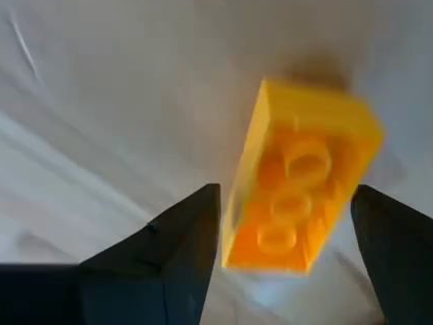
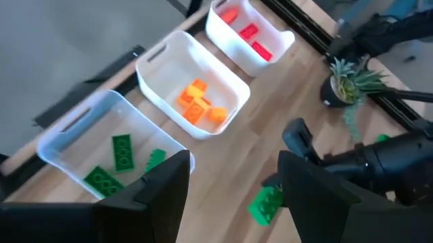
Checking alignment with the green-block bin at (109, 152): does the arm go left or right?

left

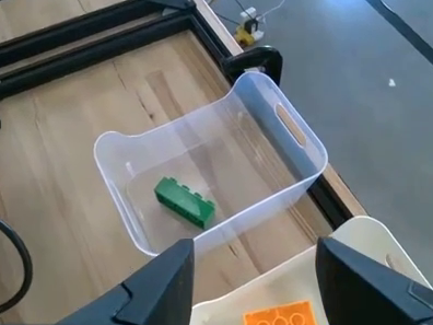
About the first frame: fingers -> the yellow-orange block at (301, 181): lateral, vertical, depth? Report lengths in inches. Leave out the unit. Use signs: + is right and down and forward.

0.1, -0.5, -0.4

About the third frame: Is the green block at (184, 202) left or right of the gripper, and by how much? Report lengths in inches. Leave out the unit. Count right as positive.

-2.1

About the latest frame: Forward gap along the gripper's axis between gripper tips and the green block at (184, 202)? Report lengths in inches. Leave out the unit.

9.4

